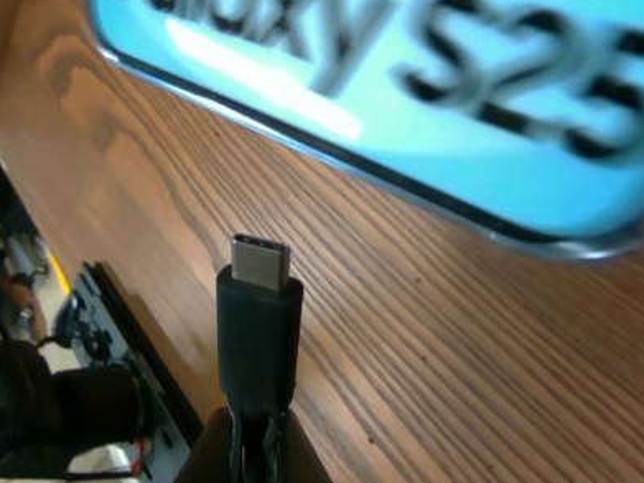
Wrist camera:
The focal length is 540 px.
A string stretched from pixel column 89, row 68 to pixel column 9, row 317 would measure 2102 mm.
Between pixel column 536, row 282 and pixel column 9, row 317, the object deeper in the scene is pixel column 9, row 317.
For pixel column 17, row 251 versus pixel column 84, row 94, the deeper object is pixel column 17, row 251.
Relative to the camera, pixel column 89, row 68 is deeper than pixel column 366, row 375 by 210 mm.
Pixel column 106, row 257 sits 498 mm from the camera.
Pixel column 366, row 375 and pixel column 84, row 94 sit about 422 mm from each other.
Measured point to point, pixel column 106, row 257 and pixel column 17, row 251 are 2005 mm apart.
